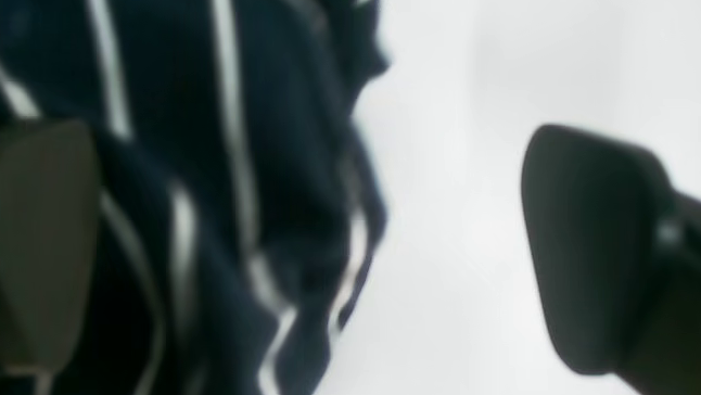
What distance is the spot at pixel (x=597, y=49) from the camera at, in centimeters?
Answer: 21.1 cm or so.
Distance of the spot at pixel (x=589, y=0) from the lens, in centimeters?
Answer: I'd say 21.0 cm.
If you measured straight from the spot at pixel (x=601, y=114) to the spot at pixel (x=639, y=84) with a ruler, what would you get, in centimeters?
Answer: Best guess: 1.8 cm.
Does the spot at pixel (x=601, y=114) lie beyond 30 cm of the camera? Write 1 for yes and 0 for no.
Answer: 0
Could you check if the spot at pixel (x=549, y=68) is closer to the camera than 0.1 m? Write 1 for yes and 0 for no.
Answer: 0
